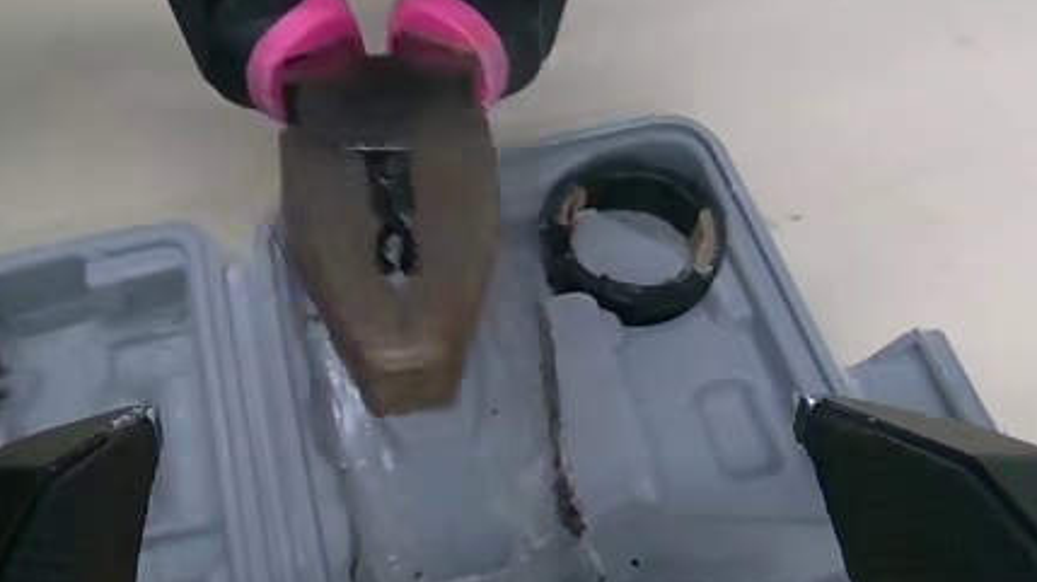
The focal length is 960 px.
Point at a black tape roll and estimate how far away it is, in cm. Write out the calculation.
Position in the image: (612, 184)
Edge pixels: (547, 200), (711, 276)
Size in the image = sqrt((711 - 547)**2 + (276 - 200)**2) = 181 px
Actual size ~ 4.4 cm
Distance from the camera = focal length * actual size / size in the image = 960 * 4.4 / 181 = 23.3 cm
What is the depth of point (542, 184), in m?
0.242
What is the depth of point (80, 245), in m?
0.237
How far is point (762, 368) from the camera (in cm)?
22.3
